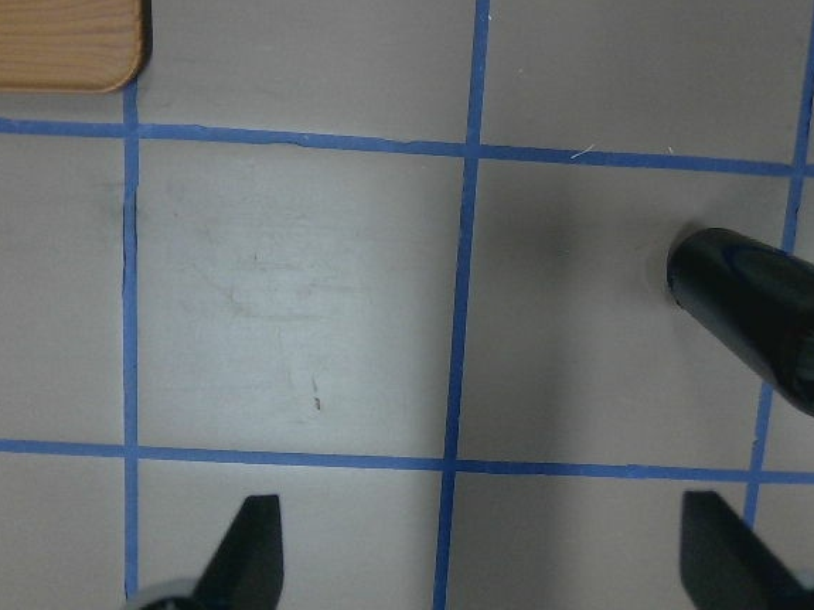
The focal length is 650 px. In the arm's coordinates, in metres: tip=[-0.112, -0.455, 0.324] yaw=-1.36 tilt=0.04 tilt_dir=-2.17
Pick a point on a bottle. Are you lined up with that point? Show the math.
Bottle: at (797, 320)
Going straight down, the gripper lands at: (430, 290)
Offset right in the image: about 0.179 m
Offset up in the image: about 0.009 m (as if seen from straight overhead; perspective puts the point's pixel below the landing spot)
Image right, in the arm's axes = (cos(yaw), sin(yaw)) = (cos(-1.36), sin(-1.36)) = (0.209, -0.978)
Image up, in the arm's axes = (-sin(yaw), cos(yaw)) = (0.978, 0.209)
Move = offset right * image right + offset up * image up = 0.179 * (0.209, -0.978) + 0.009 * (0.978, 0.209) = (0.046, -0.173) m
Goal = tip + move = (-0.112, -0.455) + (0.046, -0.173) = (-0.066, -0.628) m
Length of the move = sqrt(0.046^2 + (-0.173)^2) = 0.179 m
Lined up (within 0.02 m)? 0.179 >= 0.02, so no
